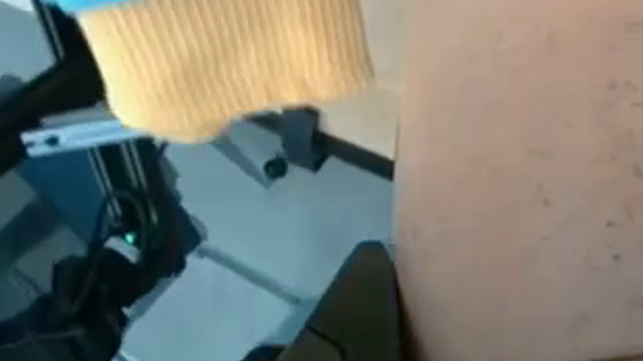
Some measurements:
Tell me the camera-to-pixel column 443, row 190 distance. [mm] 87
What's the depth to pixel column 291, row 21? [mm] 215
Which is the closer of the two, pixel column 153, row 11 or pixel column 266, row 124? pixel column 153, row 11
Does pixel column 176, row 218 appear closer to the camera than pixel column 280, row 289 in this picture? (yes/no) yes
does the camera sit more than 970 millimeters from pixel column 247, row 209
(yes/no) yes
